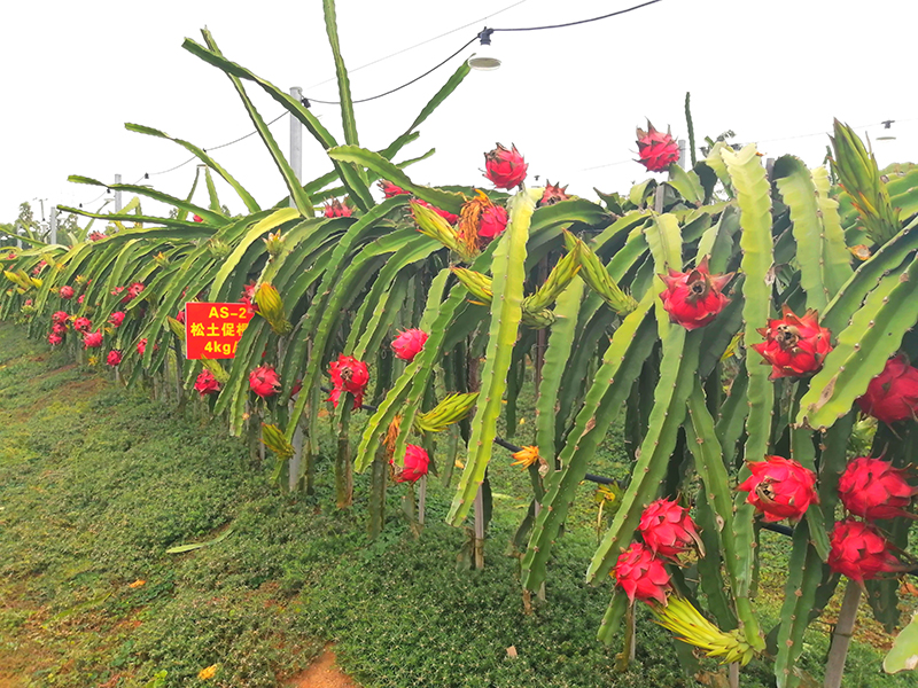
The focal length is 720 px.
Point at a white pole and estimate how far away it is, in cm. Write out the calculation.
Location: (296, 140)
Edge pixels: (294, 206), (296, 86)
Apparent size = sqrt((296 - 294)^2 + (206 - 86)^2) = 120 px
Physical size: about 66.1 cm
Depth = focal length * physical size / apparent size = 720 * 66.1 / 120 = 396.6 cm
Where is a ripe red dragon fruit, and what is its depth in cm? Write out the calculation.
Location: (794, 344)
Edge pixels: (762, 356), (830, 331)
Apparent size = sqrt((830 - 762)^2 + (356 - 331)^2) = 72 px
Physical size: about 11.7 cm
Depth = focal length * physical size / apparent size = 720 * 11.7 / 72 = 117.0 cm
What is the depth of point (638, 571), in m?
1.254
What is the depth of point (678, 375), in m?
1.340
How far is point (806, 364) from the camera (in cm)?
118.2
